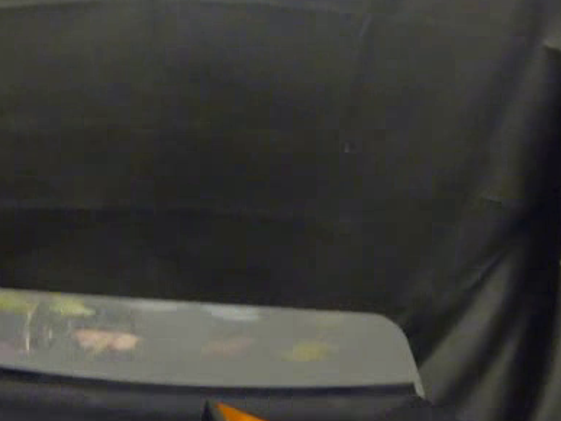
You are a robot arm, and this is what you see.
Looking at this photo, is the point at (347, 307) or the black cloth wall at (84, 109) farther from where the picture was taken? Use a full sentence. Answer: Out of the point at (347, 307) and the black cloth wall at (84, 109), the one further from the camera is the point at (347, 307).
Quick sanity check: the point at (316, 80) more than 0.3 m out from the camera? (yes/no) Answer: yes
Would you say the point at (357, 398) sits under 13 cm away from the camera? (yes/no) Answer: no
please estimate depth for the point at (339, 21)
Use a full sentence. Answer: The camera sees the point at (339, 21) at a depth of 62.5 cm.
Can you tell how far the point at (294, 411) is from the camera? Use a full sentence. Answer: The point at (294, 411) has a depth from the camera of 28.5 cm.
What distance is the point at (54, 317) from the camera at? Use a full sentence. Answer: The camera sees the point at (54, 317) at a depth of 28.9 cm.
